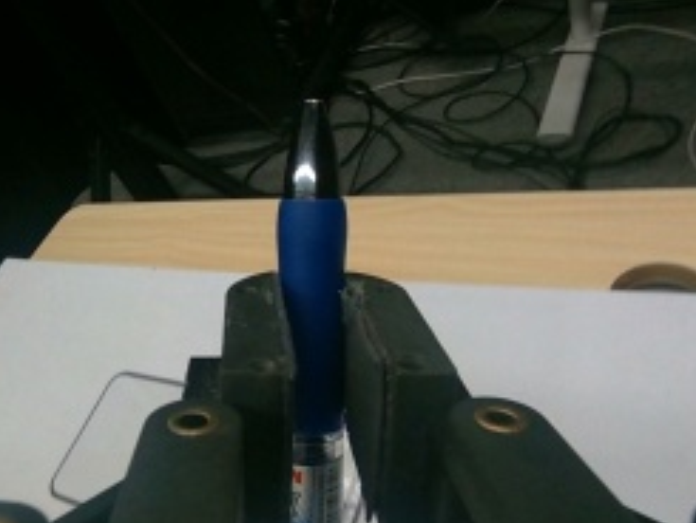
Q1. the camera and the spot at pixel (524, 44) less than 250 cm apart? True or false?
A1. true

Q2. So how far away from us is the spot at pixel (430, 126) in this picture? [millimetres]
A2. Close to 1541 mm.

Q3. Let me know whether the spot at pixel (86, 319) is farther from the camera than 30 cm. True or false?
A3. true

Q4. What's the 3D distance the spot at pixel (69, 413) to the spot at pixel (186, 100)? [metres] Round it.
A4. 1.31 m or so.

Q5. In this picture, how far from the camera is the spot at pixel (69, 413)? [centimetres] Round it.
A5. Depth: 40 cm.

